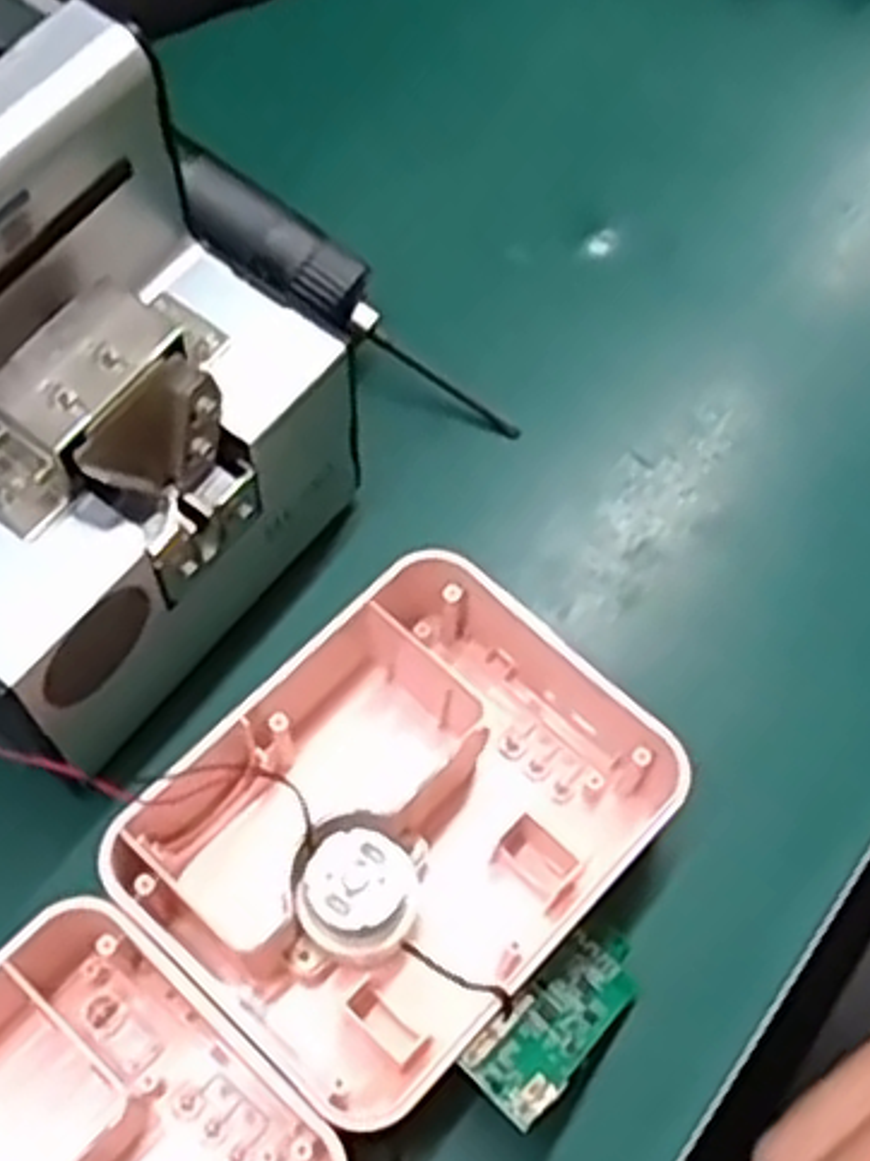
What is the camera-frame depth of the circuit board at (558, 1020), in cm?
33.1
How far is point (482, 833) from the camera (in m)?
0.329
